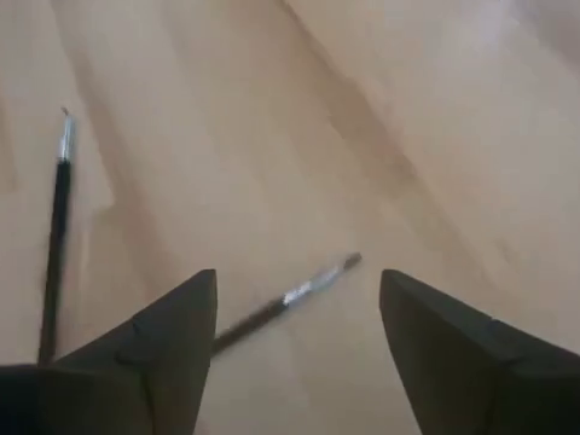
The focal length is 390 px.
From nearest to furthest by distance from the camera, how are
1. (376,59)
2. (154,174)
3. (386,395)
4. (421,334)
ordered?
(421,334) → (386,395) → (154,174) → (376,59)

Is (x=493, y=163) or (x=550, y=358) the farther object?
(x=493, y=163)

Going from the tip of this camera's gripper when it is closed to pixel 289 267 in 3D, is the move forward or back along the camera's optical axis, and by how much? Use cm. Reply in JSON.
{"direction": "forward", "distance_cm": 6.8}

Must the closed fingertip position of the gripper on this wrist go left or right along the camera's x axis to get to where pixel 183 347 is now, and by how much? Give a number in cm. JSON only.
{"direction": "left", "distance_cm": 2.3}

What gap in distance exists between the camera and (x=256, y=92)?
0.219 metres

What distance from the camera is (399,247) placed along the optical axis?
181mm

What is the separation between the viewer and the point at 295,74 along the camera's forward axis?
0.733ft

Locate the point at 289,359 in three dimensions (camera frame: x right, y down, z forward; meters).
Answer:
(0.000, 0.059, 0.162)

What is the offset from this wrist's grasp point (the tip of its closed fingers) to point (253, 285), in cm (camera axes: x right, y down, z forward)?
(-2.0, 1.1, 6.5)

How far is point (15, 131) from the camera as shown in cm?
21.2

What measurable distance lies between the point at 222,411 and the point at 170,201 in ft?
0.325

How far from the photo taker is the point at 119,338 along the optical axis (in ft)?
0.210

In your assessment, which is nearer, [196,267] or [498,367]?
[498,367]

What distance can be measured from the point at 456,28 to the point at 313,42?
0.083m

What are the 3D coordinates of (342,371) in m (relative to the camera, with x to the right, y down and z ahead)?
(0.021, 0.063, 0.160)

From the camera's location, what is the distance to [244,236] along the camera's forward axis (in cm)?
18.4

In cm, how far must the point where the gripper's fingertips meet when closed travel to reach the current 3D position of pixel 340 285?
6.8

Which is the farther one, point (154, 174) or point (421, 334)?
point (154, 174)

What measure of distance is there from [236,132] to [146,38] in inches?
3.71

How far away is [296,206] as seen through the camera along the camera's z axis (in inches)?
7.48

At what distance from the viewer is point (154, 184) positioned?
0.644 feet

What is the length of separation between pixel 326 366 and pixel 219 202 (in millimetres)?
90

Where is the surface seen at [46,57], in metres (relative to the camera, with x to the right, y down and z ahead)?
(-0.152, -0.100, 0.234)

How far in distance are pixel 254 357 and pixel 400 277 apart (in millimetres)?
86

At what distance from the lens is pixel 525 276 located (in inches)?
6.90

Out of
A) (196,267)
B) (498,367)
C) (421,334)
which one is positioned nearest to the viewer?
(498,367)

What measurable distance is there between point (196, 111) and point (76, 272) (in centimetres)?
10.4
